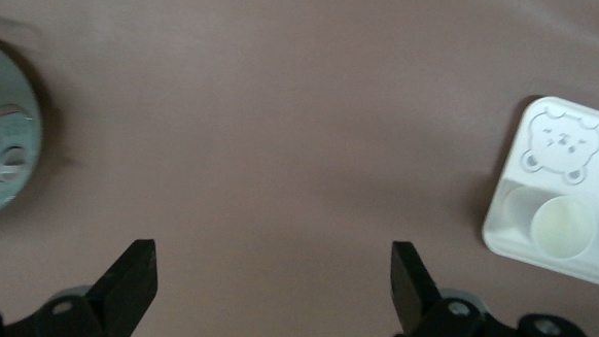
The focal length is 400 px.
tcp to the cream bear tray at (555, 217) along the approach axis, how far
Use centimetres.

28.4 centimeters

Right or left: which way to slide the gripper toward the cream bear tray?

right

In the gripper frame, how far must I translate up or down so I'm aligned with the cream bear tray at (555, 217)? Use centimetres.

down: 8.5 centimeters

